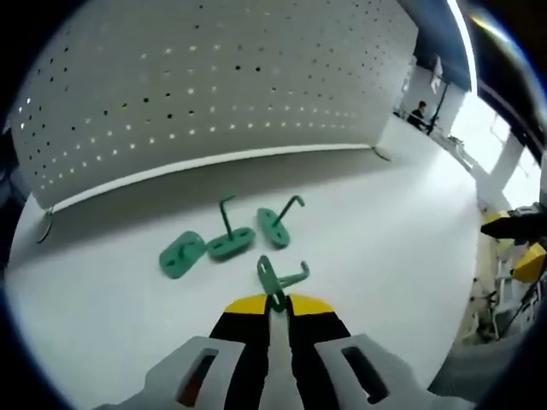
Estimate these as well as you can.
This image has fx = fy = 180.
Q1. What's the z-distance of pixel 203,132 from the camera, in cm?
A1. 20 cm

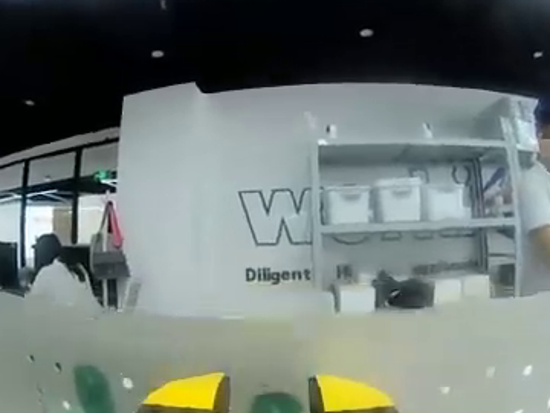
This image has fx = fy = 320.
Q2. What's the z-distance of pixel 413,242 from the camera, in cm?
A2. 246 cm

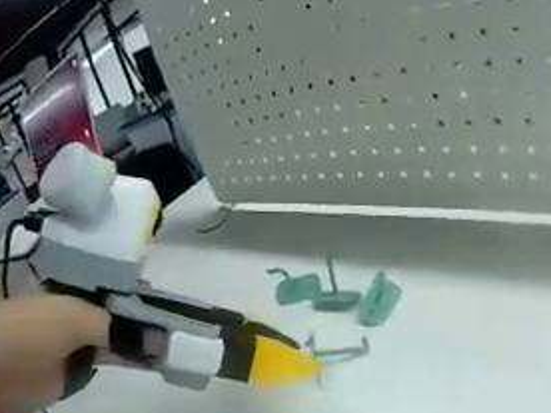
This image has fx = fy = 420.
Q3. What's the z-distance of pixel 136,246 from the camera, in cm?
A3. 23 cm

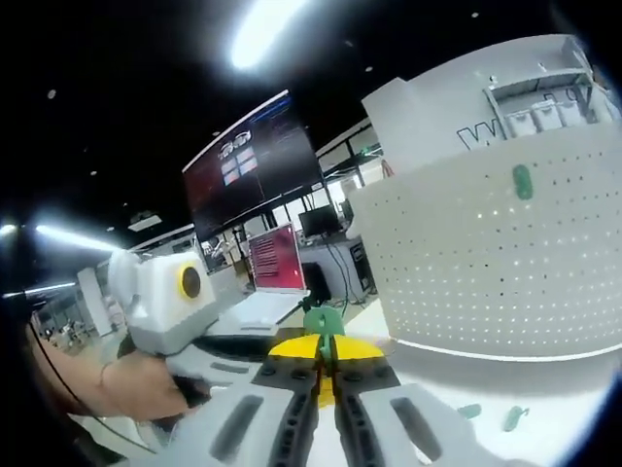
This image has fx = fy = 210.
Q4. What's the z-distance of pixel 296,369 from the camera, in cm?
A4. 7 cm

